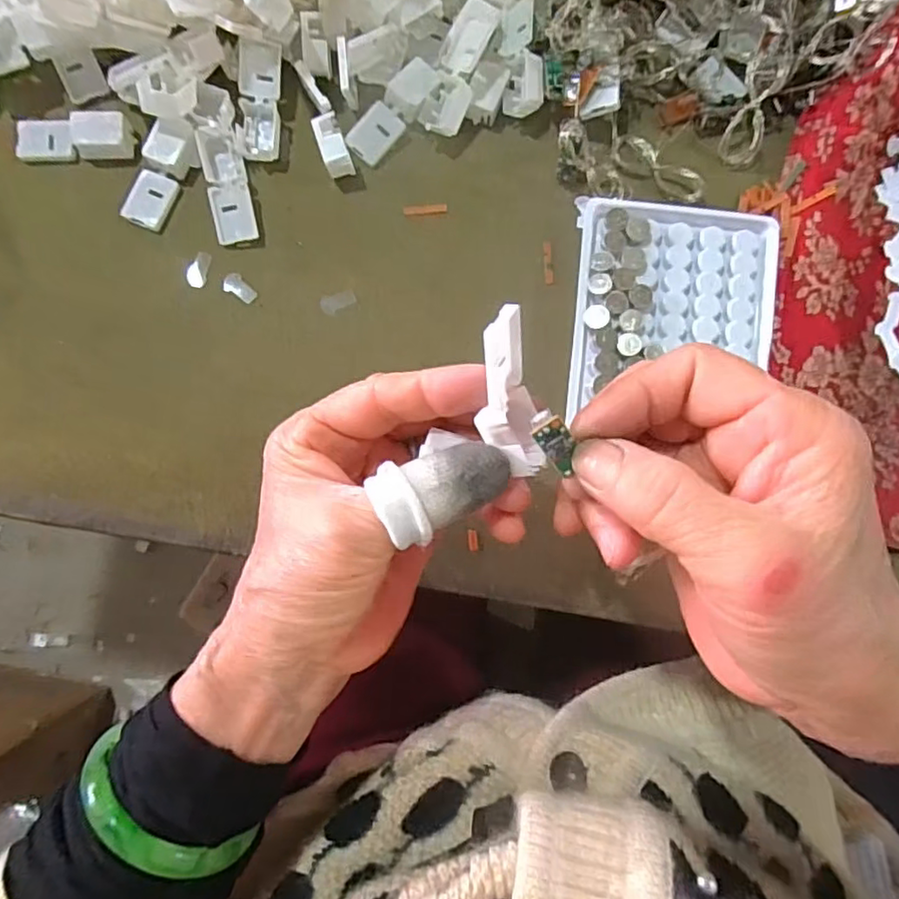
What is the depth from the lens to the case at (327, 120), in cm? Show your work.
Edges: (298, 60), (344, 178)
Real size across the view ≈ 6.3 cm
Apparent size = √((344 - 298)² + (178 - 60)²) = 127 px
Focal length ≈ 610 px
Depth = focal length · real size / apparent size = 610 · 6.3 / 127 = 30.3 cm
